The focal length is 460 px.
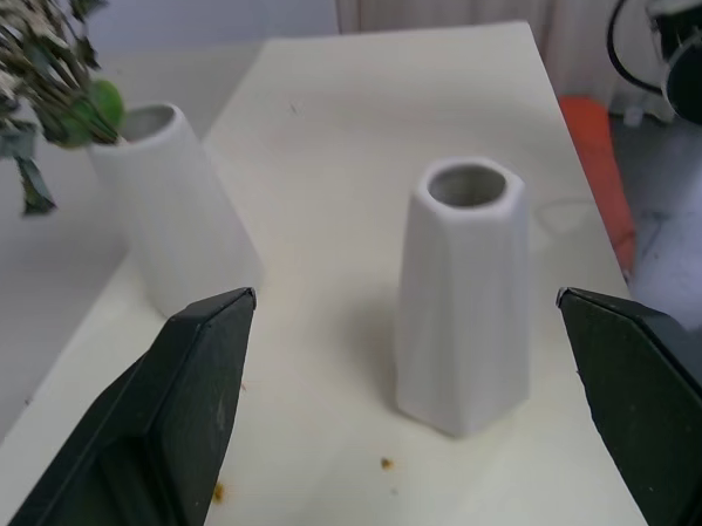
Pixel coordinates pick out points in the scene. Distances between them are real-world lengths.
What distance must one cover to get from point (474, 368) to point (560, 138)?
1.014 ft

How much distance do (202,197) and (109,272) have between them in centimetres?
13.3

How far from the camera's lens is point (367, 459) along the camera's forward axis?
0.744ft

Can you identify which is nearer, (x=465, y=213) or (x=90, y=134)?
(x=465, y=213)

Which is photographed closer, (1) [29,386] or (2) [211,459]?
(2) [211,459]

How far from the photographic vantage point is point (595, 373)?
0.290ft

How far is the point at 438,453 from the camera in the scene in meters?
0.225

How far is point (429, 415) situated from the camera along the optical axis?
23.1 centimetres

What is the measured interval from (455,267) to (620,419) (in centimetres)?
10.0

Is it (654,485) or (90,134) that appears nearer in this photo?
(654,485)

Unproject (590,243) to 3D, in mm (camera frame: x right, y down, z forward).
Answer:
(170, -14, 324)

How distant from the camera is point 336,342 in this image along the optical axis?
27.8 cm

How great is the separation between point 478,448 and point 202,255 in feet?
0.607

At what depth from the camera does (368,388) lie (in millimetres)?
254

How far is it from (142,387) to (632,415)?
0.078 m

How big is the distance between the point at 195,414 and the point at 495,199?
149mm

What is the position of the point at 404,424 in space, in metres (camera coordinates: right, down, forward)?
(0.028, 0.084, 0.237)

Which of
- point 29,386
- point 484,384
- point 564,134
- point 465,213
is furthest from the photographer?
point 564,134

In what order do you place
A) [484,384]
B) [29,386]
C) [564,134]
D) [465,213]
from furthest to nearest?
[564,134] > [29,386] > [484,384] > [465,213]

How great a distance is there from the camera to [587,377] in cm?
9.2

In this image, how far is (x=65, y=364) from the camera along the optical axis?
29.3 centimetres

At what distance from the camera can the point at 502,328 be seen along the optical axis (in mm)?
194

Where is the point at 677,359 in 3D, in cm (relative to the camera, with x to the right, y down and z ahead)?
(4.8, 1.4, 6.5)
